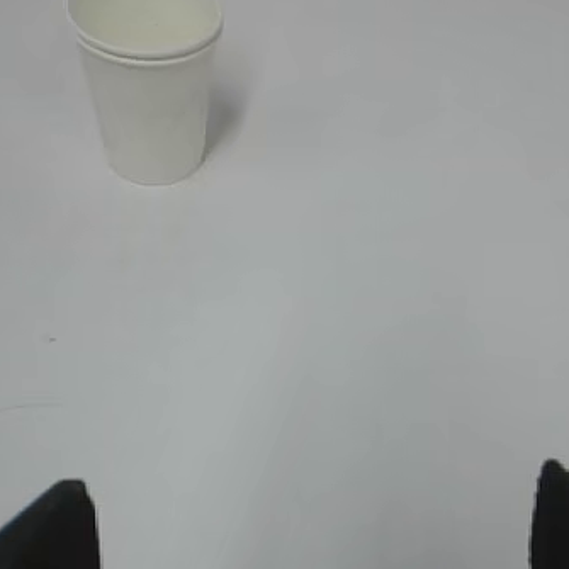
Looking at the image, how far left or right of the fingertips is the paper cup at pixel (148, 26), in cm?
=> Left 8.0 cm.
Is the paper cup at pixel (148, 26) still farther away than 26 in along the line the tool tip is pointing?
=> Nope.
